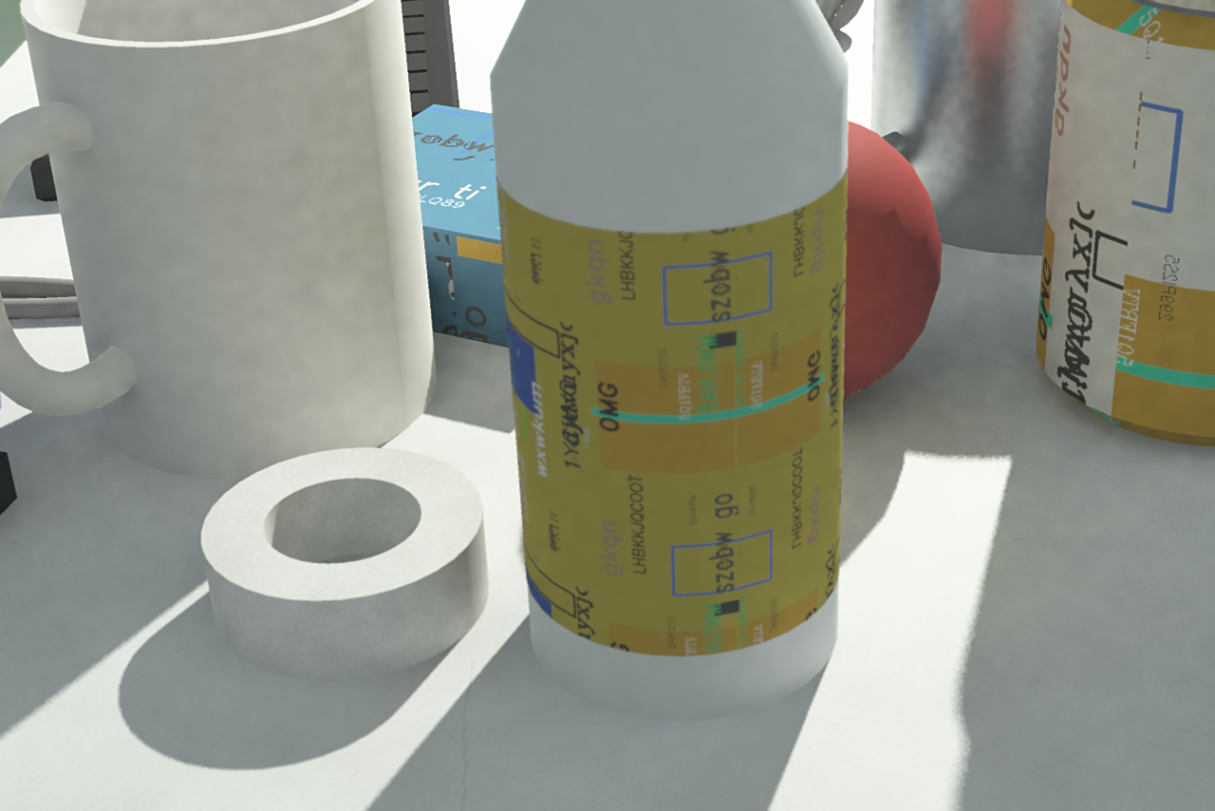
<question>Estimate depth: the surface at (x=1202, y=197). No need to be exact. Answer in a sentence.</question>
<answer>From the viewpoint of this photo, the surface at (x=1202, y=197) is 0.41 m away.</answer>
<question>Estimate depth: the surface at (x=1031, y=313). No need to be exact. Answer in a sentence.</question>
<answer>From the viewpoint of this photo, the surface at (x=1031, y=313) is 0.50 m away.</answer>
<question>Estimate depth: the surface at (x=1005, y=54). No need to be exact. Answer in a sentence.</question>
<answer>From the viewpoint of this photo, the surface at (x=1005, y=54) is 0.51 m away.</answer>
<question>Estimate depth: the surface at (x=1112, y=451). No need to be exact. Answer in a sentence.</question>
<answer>From the viewpoint of this photo, the surface at (x=1112, y=451) is 0.44 m away.</answer>
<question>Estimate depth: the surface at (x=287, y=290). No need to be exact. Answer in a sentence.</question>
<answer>From the viewpoint of this photo, the surface at (x=287, y=290) is 0.43 m away.</answer>
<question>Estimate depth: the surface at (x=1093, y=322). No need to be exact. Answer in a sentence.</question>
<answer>From the viewpoint of this photo, the surface at (x=1093, y=322) is 0.44 m away.</answer>
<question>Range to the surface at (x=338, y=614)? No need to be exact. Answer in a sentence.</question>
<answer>The surface at (x=338, y=614) appears at a camera distance of 0.37 m.</answer>
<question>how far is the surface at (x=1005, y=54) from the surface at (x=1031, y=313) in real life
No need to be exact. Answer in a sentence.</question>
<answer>The real-world distance between the surface at (x=1031, y=313) and the surface at (x=1005, y=54) is approximately 0.07 m.</answer>
